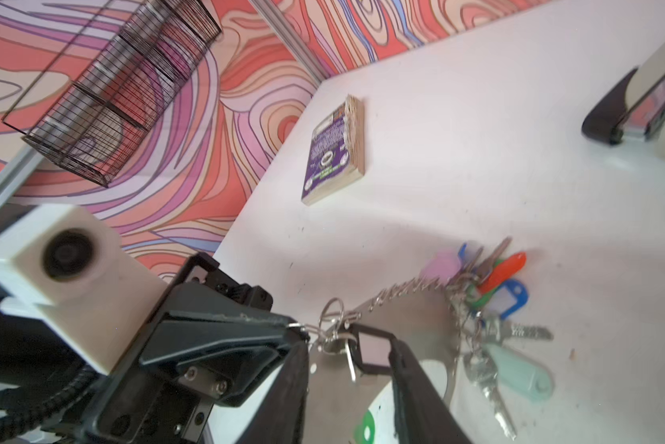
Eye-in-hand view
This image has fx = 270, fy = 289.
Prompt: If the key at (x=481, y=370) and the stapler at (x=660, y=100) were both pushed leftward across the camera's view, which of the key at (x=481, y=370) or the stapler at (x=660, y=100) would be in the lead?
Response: the key

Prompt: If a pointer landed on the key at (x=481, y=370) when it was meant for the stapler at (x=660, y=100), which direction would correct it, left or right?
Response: right

